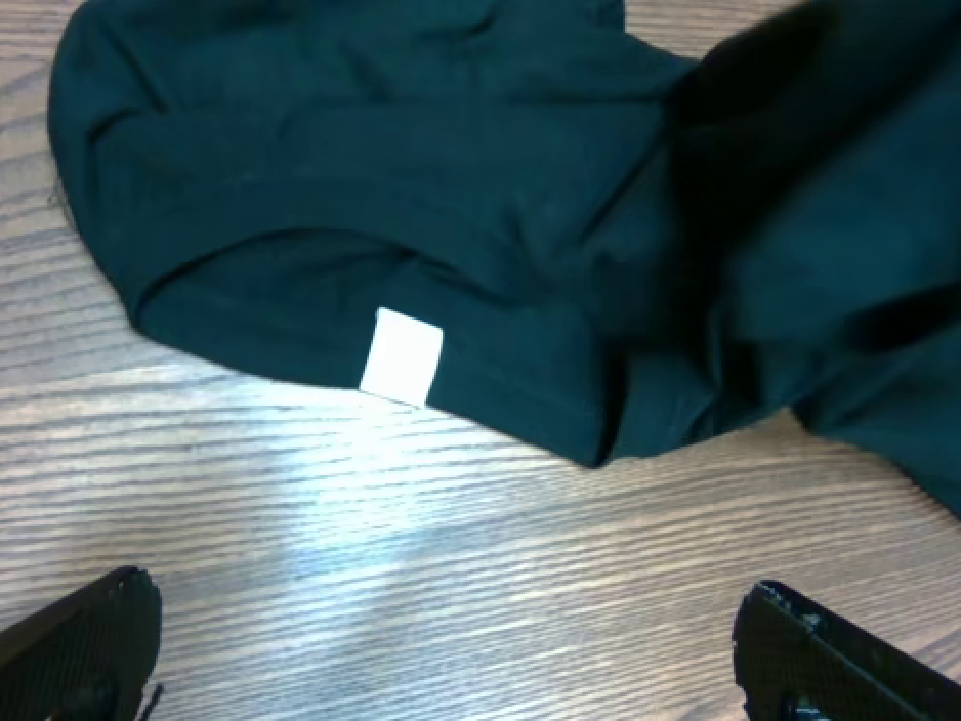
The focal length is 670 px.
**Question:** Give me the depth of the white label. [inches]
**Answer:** 10.2 inches

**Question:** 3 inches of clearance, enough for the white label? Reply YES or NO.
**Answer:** YES

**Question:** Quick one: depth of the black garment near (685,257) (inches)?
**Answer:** 11.7 inches

